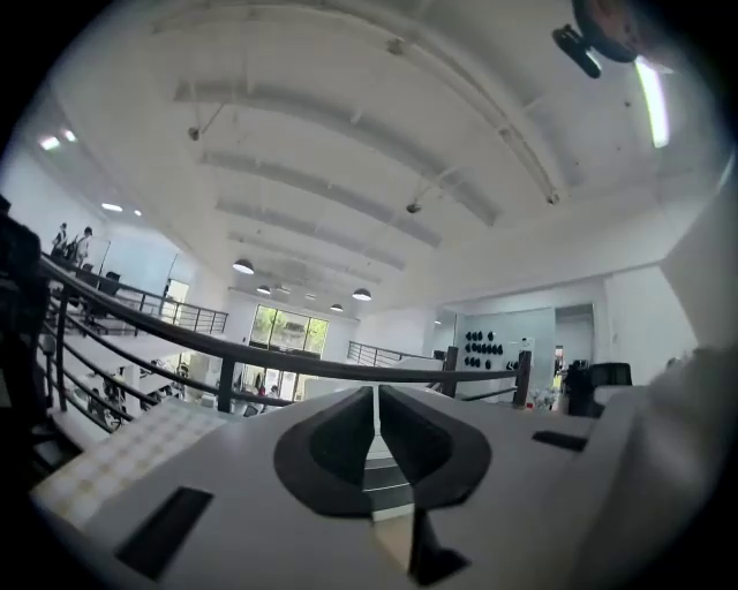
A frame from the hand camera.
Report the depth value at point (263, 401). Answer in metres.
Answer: It's 0.654 m away.
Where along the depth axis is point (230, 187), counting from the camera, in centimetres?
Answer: That's 282.8 cm.
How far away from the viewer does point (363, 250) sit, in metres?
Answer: It's roughly 4.632 m from the lens.
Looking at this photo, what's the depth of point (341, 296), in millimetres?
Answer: About 6755 mm from the camera.
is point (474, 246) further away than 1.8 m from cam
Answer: Yes.
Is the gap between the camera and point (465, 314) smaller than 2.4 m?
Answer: No.
